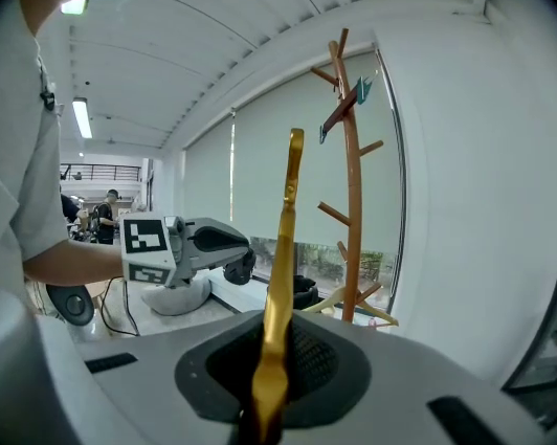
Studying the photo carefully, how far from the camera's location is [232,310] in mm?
1635

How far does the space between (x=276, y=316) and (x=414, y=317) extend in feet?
3.467

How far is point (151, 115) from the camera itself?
6.752ft

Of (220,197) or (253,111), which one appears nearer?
(253,111)

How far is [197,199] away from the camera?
8.329ft

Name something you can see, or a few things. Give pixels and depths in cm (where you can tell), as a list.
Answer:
- coat stand (351,200): 35.9 cm
- gold hanger (281,272)

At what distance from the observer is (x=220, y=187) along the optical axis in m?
2.075

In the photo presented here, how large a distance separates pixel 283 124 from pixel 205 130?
1.667m

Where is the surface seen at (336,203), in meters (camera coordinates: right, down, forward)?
(0.426, -0.141, 1.127)

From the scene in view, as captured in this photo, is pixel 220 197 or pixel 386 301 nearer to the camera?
pixel 386 301

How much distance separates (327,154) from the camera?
3.793 feet

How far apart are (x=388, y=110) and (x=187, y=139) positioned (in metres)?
3.196

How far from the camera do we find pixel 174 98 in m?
1.841

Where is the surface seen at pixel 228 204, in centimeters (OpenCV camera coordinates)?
(-63.1, -23.1, 196.1)

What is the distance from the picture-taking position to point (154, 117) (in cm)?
213.9

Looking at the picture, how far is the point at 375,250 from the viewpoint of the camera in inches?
37.87

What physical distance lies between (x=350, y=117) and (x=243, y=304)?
70.09 inches

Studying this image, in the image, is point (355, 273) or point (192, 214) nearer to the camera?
point (355, 273)
